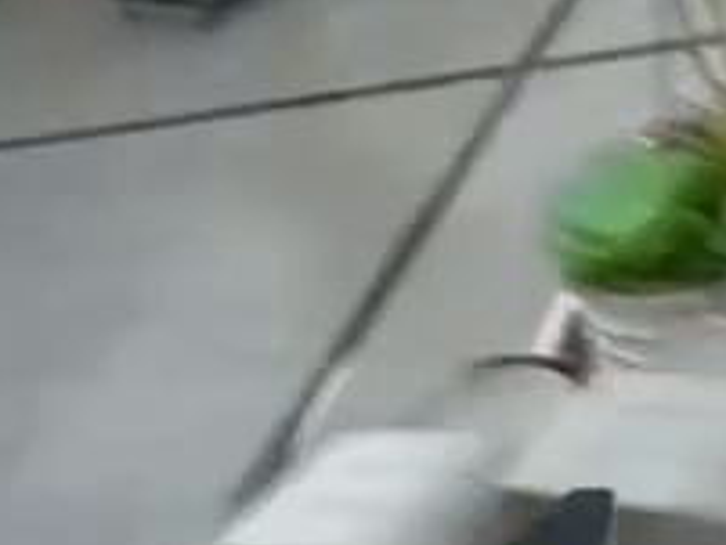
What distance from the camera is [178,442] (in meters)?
2.384

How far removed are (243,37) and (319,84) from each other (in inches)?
25.24

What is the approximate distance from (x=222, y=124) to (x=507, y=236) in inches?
51.50

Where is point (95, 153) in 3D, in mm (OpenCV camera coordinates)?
(-738, -340, 3749)

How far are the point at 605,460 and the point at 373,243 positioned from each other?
7.767ft

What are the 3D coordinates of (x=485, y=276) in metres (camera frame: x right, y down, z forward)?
(0.254, 0.007, 2.436)

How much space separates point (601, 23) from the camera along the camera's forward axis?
3184 millimetres

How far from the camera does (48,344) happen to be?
2.913 metres

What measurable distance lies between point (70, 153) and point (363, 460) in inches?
139.26

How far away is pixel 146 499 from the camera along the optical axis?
7.469 ft

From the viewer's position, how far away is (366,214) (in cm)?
283.5

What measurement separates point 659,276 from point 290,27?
3.577m

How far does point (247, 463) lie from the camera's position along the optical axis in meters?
2.238

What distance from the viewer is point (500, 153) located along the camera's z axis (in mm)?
2836

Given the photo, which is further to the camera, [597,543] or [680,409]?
[680,409]

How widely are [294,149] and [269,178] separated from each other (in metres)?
0.135

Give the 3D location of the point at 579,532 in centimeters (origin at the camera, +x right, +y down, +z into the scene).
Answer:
(1.7, 2.1, 9.3)

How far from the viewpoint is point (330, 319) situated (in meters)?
2.525

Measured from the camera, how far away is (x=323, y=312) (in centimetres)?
255.1
